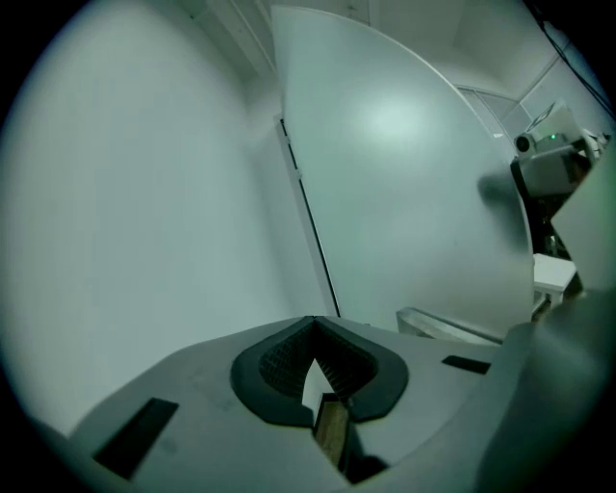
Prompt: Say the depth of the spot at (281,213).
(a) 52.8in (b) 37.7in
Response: b

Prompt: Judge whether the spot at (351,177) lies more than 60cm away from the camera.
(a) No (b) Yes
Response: b

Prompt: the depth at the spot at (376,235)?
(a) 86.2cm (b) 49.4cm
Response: a

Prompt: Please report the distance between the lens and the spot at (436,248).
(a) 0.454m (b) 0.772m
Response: b

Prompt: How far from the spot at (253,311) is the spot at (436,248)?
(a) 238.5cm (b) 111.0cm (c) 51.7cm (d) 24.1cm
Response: b

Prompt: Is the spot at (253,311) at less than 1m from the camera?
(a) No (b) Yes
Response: b

